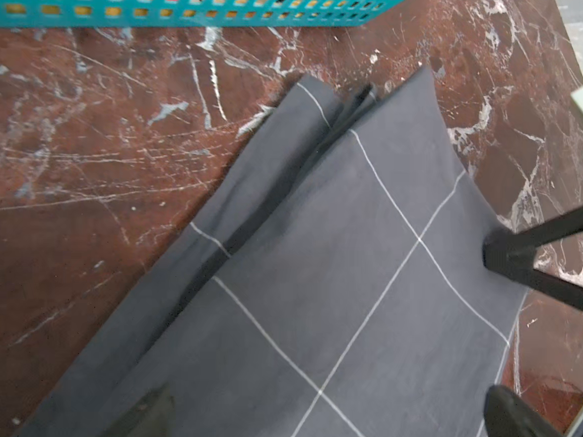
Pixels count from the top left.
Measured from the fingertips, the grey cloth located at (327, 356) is 3.0 in away.
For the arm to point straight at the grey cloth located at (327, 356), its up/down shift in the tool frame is 2.0 in down.
